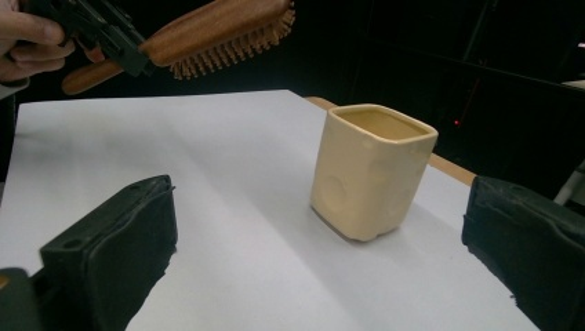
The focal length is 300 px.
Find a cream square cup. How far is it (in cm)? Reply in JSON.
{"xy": [377, 146], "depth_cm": 23.3}
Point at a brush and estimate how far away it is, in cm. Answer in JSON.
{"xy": [224, 32], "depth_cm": 25.4}
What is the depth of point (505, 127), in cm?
142.4
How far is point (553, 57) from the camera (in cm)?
125.8
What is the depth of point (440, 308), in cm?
23.4
